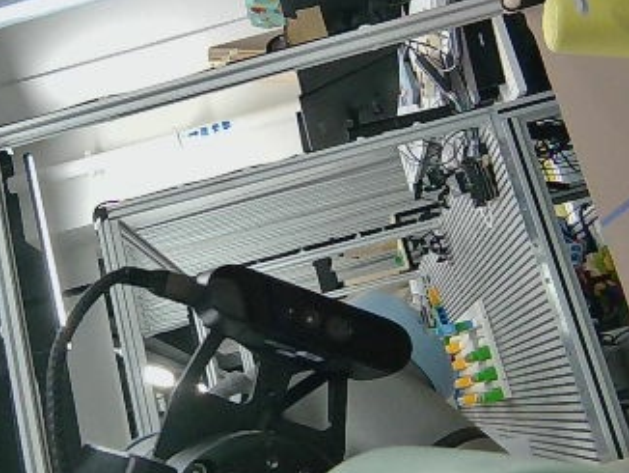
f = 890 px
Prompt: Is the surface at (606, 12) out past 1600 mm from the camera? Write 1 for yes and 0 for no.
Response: 0

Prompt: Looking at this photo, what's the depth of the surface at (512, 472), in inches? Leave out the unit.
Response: 6.3

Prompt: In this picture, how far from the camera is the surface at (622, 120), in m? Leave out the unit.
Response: 1.184

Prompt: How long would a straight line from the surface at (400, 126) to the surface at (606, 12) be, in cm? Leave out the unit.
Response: 205.4

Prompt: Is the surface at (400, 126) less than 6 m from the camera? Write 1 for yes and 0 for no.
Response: 1

